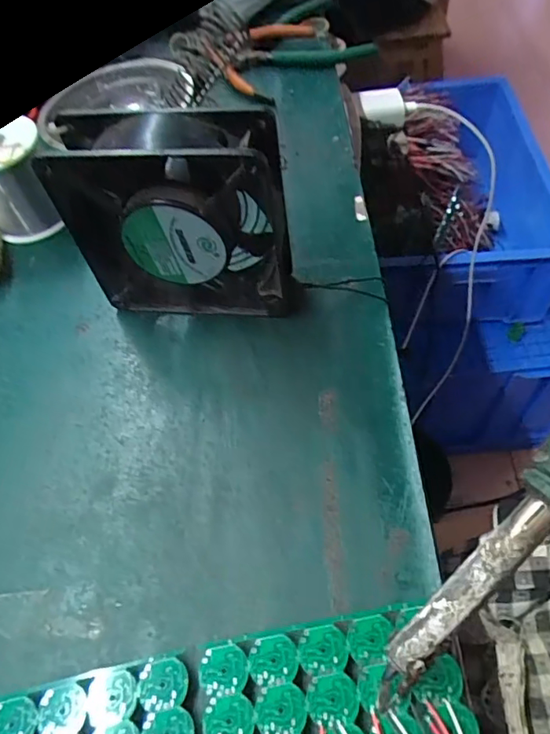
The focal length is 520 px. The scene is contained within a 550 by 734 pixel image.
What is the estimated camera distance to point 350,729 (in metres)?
0.209

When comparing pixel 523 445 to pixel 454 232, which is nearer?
pixel 454 232

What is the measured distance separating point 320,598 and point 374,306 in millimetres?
176

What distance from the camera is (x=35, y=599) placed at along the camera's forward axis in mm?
255

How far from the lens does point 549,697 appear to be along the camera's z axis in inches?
10.10

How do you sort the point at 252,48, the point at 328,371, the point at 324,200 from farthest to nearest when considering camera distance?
the point at 252,48 → the point at 324,200 → the point at 328,371

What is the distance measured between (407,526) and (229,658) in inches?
4.04

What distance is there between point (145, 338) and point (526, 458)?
1045mm

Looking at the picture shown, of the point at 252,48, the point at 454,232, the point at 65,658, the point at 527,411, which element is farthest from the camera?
the point at 527,411

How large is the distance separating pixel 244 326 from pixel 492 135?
0.927m

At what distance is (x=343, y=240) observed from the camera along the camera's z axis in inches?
14.84

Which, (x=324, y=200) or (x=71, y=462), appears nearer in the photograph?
(x=71, y=462)

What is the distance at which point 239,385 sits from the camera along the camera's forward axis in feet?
1.031

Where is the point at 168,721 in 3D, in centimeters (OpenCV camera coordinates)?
(-4.4, 14.6, 21.6)

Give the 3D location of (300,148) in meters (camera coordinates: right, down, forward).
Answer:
(0.021, -0.182, 0.436)

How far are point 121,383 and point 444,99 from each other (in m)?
0.980

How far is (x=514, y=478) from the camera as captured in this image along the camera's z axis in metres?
1.125

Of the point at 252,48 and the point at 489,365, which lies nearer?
the point at 252,48

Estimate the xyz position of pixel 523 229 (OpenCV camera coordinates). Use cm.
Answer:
(45.7, -25.4, 96.1)

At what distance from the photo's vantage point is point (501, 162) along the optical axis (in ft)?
3.376

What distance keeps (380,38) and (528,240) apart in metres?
0.580

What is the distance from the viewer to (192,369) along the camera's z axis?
323 mm

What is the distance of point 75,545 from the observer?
10.55 inches
